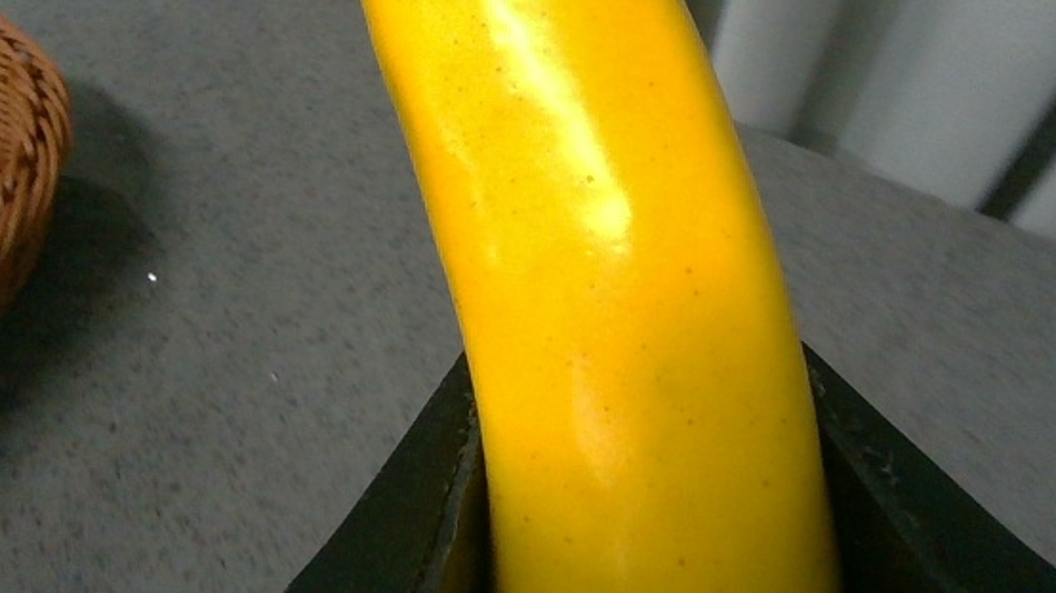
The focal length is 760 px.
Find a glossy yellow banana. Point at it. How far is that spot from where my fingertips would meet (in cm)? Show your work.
Where the fingertips would meet: at (601, 363), depth ~ 10.0 cm
Glossy yellow banana: at (662, 511), depth ~ 6.3 cm
Ahead = object depth - fingertip depth = 6.3 - 10.0 = -3.7 cm
Right of the fingertips ~ 0.2 cm
Down from the fingertips ~ 0.4 cm
Total distance = sqrt(ahead**2 + right**2 + down**2) = sqrt((-3.7)**2 + 0.2**2 + 0.4**2) = 3.7 cm
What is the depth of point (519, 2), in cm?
7.4
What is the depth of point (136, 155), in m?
0.374
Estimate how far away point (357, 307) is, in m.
0.319
